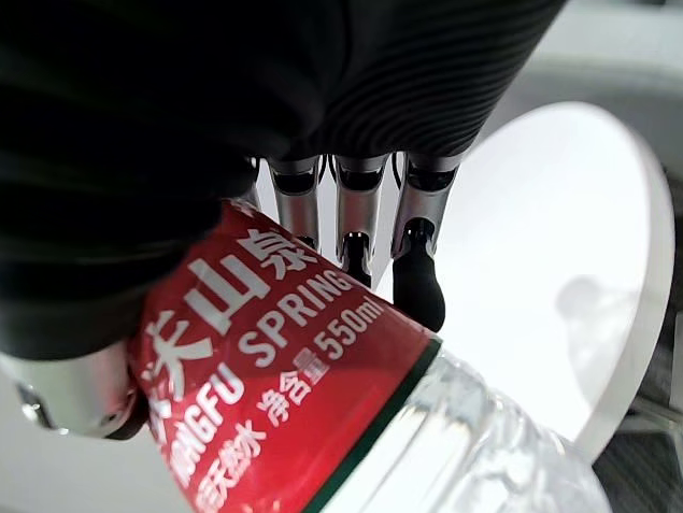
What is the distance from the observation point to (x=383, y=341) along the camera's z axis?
0.238 feet

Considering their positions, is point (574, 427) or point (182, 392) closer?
point (182, 392)

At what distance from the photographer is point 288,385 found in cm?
6.5

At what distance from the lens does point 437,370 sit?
71 mm

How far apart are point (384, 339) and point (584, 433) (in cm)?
24.4

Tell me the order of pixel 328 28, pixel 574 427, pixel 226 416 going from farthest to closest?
pixel 574 427 → pixel 226 416 → pixel 328 28

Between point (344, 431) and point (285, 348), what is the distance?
0.020 meters

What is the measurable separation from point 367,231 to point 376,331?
7.9 cm

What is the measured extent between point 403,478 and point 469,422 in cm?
1.7

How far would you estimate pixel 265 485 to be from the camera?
0.061 m

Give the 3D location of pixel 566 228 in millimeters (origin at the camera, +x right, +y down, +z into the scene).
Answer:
(213, -26, 316)

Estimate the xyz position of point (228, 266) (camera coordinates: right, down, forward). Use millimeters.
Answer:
(-27, 2, 77)

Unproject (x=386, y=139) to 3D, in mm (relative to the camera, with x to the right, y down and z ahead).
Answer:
(10, -26, 73)

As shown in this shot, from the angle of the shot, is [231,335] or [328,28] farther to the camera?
[231,335]

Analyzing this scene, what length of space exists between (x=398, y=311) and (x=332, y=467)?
39mm

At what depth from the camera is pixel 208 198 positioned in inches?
2.16

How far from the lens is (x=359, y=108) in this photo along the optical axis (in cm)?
6.2

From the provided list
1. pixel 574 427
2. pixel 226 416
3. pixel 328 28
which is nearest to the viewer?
pixel 328 28

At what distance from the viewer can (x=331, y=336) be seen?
7.1 cm

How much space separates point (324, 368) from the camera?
66 mm

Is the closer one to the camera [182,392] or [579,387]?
[182,392]

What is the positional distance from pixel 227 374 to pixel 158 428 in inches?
0.90

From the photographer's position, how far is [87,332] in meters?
0.059
